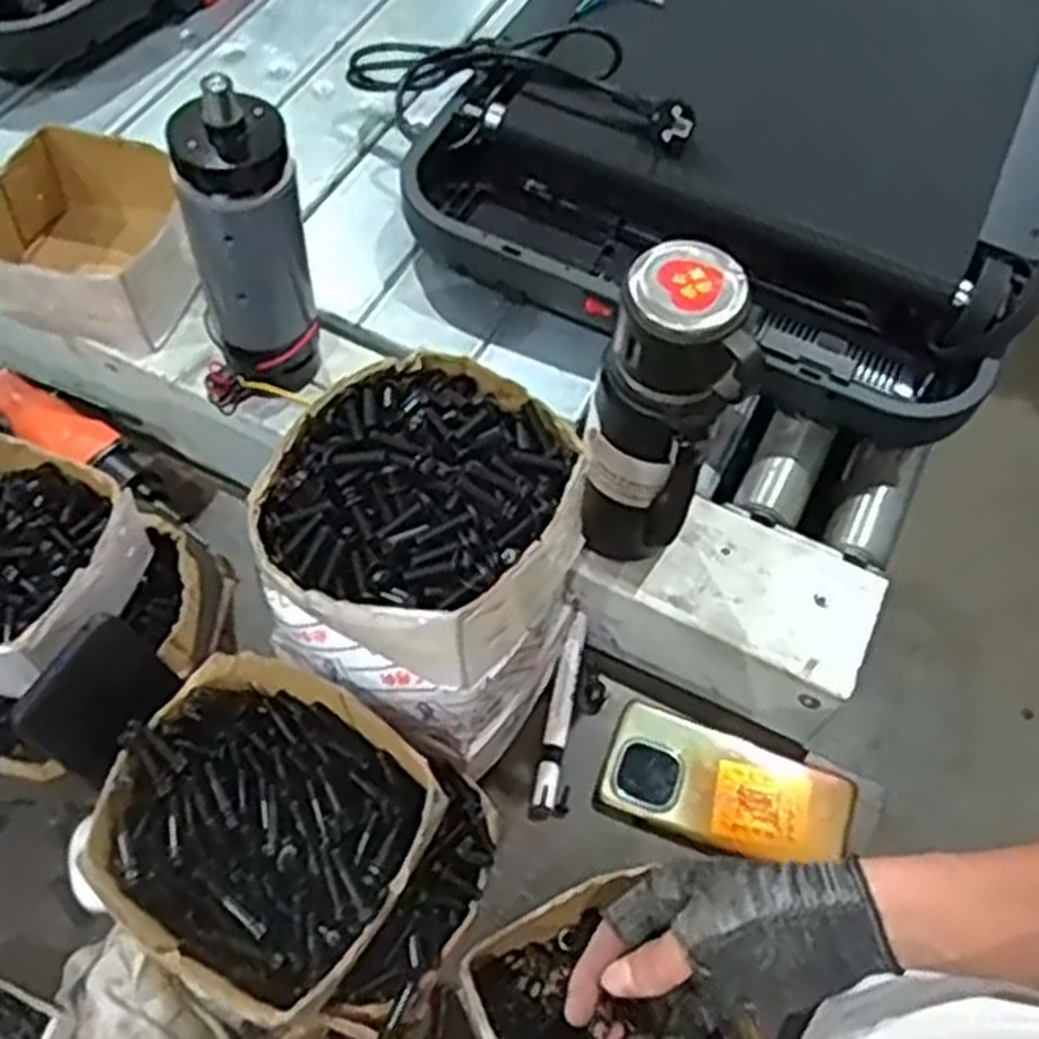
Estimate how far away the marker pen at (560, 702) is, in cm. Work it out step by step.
Edges: (582, 612), (546, 819)
Physical size across the view ≈ 14.6 cm
Size in pixels = sqrt((582 - 546)^2 + (819 - 612)^2) = 210 px
Focal length ≈ 1000 px
Depth = focal length * physical size / size in pixels = 1000 * 14.6 / 210 = 69.5 cm
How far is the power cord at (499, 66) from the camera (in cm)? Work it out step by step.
Edges: (347, 82), (687, 104)
Physical size across the view ≈ 28.9 cm
Size in pixels = sqrt((687 - 347)^2 + (104 - 82)^2) = 341 px
Depth = focal length * physical size / size in pixels = 1000 * 28.9 / 341 = 84.8 cm
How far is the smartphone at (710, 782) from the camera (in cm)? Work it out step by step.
Edges: (608, 750), (846, 841)
Physical size across the view ≈ 17.2 cm
Size in pixels = sqrt((846 - 608)^2 + (841 - 750)^2) = 255 px
Depth = focal length * physical size / size in pixels = 1000 * 17.2 / 255 = 67.5 cm
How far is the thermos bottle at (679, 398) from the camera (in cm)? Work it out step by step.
Edges: (710, 244), (627, 562)
Physical size across the view ≈ 19.4 cm
Size in pixels = sqrt((710 - 627)^2 + (562 - 244)^2) = 329 px
Depth = focal length * physical size / size in pixels = 1000 * 19.4 / 329 = 59.0 cm
